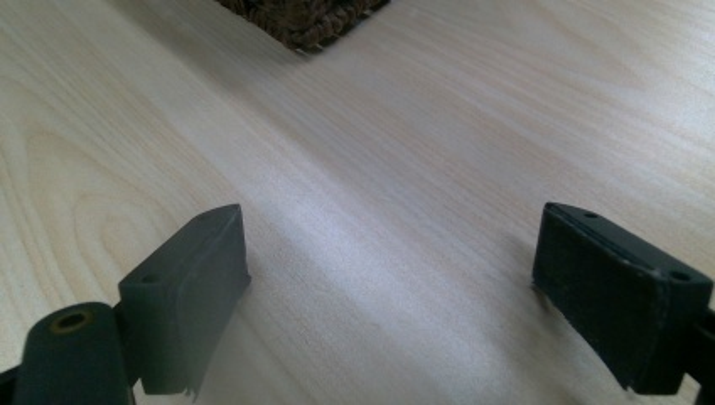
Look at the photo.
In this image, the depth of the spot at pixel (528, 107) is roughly 5.2 in.
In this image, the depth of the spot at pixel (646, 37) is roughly 5.8 in.
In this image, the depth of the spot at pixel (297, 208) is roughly 4.5 in.
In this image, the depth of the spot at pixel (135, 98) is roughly 5.4 in.
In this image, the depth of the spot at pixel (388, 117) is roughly 5.2 in.
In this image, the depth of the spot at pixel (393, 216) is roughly 4.4 in.
